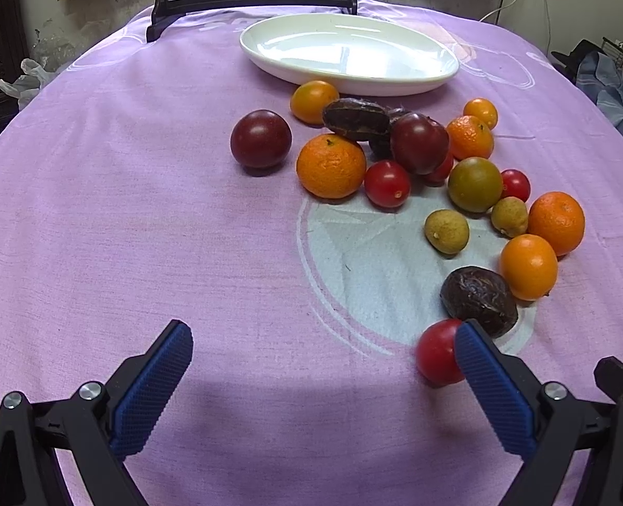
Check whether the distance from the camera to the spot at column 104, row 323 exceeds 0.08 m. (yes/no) yes
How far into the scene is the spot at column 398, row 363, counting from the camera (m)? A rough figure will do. 0.14 m
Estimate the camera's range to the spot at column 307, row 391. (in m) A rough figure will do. 0.14 m
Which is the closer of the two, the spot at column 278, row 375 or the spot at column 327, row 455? the spot at column 327, row 455
